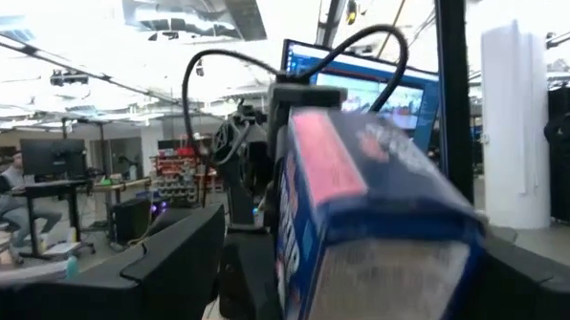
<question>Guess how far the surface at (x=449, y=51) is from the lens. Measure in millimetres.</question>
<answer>480 millimetres</answer>
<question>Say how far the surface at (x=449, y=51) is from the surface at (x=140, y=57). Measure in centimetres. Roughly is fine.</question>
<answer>469 centimetres</answer>
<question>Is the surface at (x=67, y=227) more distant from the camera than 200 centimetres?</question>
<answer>yes</answer>
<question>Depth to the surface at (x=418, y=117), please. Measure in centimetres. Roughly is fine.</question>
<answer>112 centimetres</answer>
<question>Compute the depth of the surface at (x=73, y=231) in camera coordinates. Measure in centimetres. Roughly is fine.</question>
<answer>407 centimetres</answer>
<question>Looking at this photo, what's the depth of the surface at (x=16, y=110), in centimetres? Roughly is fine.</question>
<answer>438 centimetres</answer>
